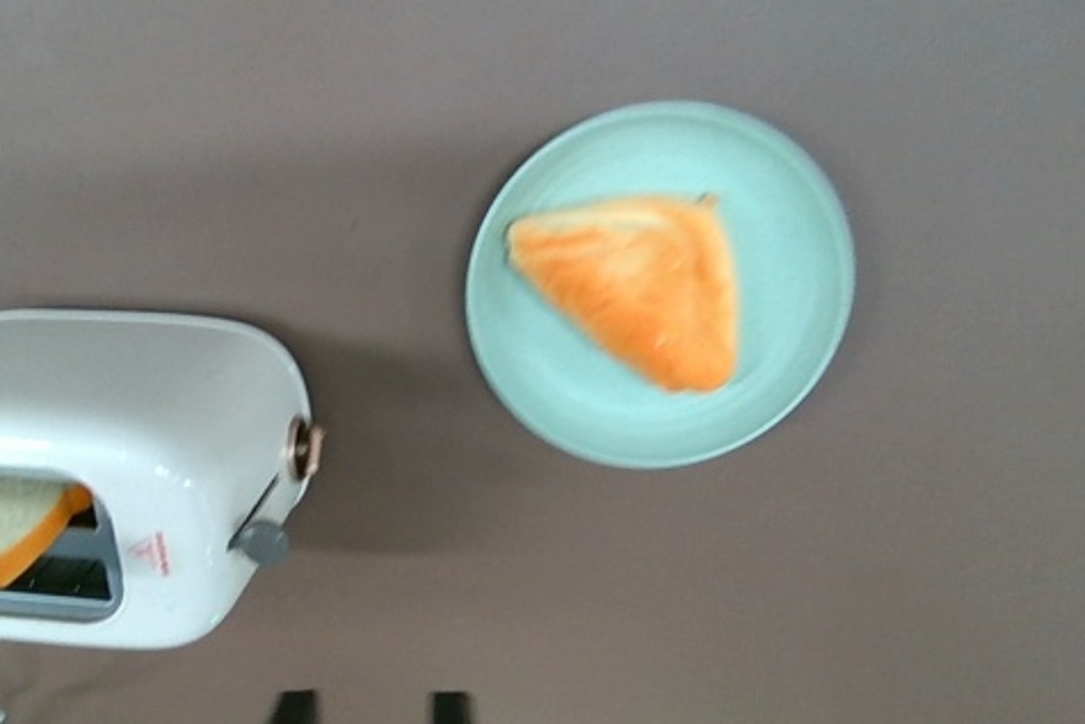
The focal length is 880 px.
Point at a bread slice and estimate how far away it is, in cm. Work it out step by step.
Location: (636, 266)
Edges: (542, 293), (736, 293)
Size in the image = 736 − 542 = 194 px
Physical size ≈ 10.2 cm
Distance = focal length × physical size / size in the image = 880 × 10.2 / 194 = 46.3 cm
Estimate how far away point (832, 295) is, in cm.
46.5
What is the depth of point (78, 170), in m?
0.509
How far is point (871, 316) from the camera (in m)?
0.479
